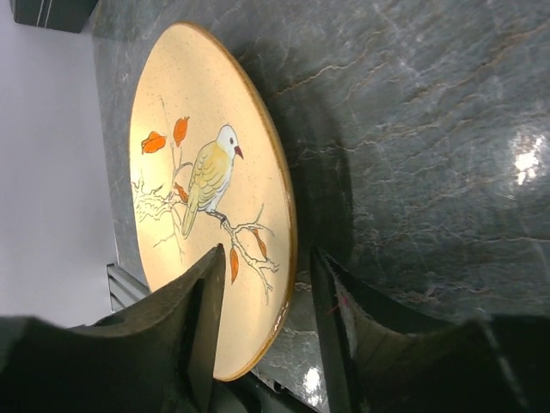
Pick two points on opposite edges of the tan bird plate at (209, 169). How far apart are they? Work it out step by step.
Actual size ≈ 17.7 cm
Edge pixels: (193, 24), (234, 379)
Size in the image = √((234 − 193)² + (379 − 24)²) = 357 px
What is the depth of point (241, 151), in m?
0.173
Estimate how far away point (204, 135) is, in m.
0.204
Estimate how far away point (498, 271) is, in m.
0.095
